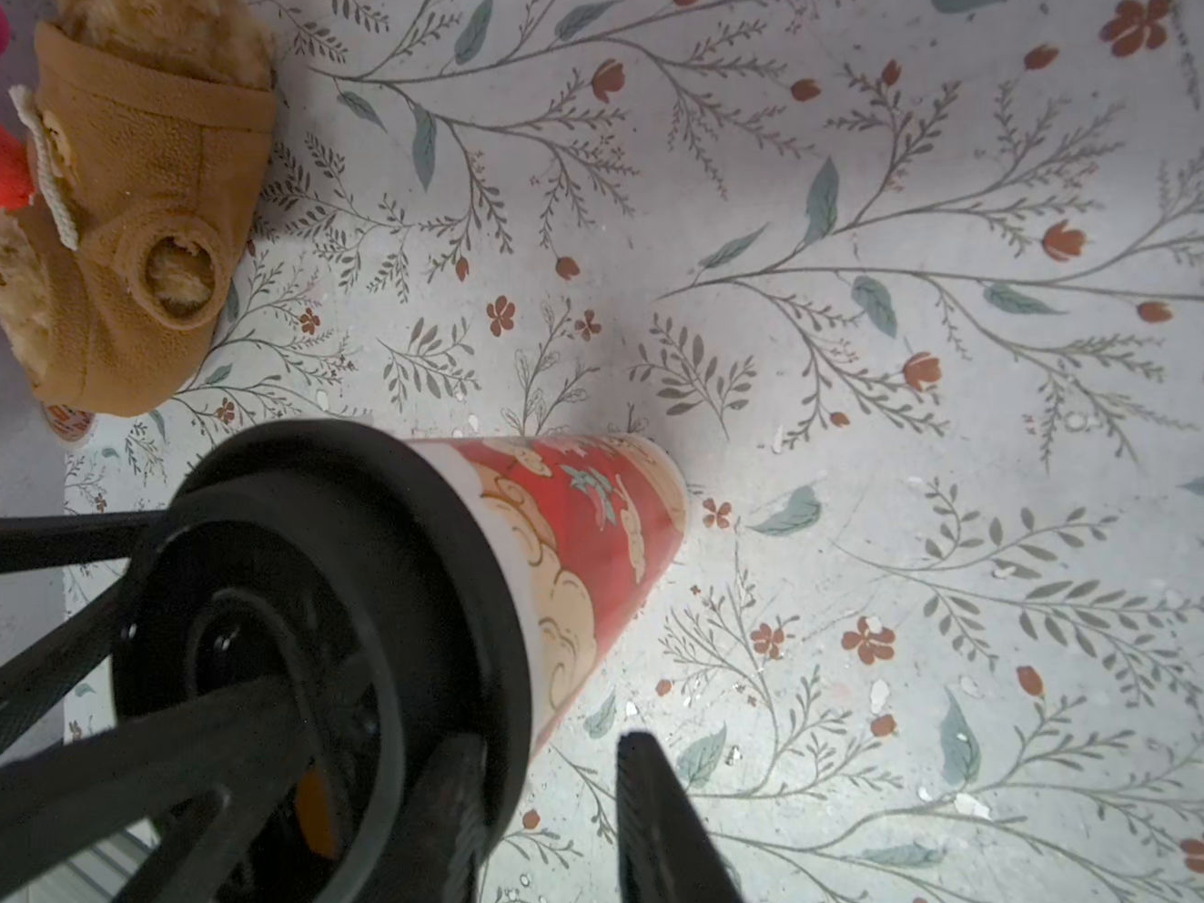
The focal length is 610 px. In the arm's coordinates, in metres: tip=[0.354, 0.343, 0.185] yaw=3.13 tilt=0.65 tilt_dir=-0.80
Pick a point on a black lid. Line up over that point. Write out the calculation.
Black lid: pixel (439, 530)
Where the gripper would land: (753, 549)
Offset right in the image ≈ -0.022 m
Offset up in the image ≈ 0.034 m
Image right, in the arm's axes = (cos(yaw), sin(yaw)) = (cos(3.13), sin(3.13)) = (-1.000, 0.012)
Image up, in the arm's axes = (-sin(yaw), cos(yaw)) = (-0.012, -1.000)
Move = offset right × image right + offset up × image up = -0.022 × (-1.000, 0.012) + 0.034 × (-0.012, -1.000) = (0.022, -0.034) m
Target = tip + move = (0.354, 0.343) + (0.022, -0.034) = (0.376, 0.309) m
Distance to move = √(0.022² + (-0.034)²) = 0.040 m
Already lined up (within 0.02 m)? 0.040 ≥ 0.02, so no
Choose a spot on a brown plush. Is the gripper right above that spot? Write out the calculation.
Brown plush: pixel (136, 218)
Where the gripper would land: (753, 549)
Offset right in the image ≈ -0.272 m
Offset up in the image ≈ 0.137 m
Image right, in the arm's axes = (cos(yaw), sin(yaw)) = (cos(3.13), sin(3.13)) = (-1.000, 0.012)
Image up, in the arm's axes = (-sin(yaw), cos(yaw)) = (-0.012, -1.000)
Move = offset right × image right + offset up × image up = -0.272 × (-1.000, 0.012) + 0.137 × (-0.012, -1.000) = (0.270, -0.140) m
Target = tip + move = (0.354, 0.343) + (0.270, -0.140) = (0.624, 0.203) m
Distance to move = √(0.270² + (-0.140)²) = 0.304 m
Lined up (within 0.02 m)? 0.304 ≥ 0.02, so no
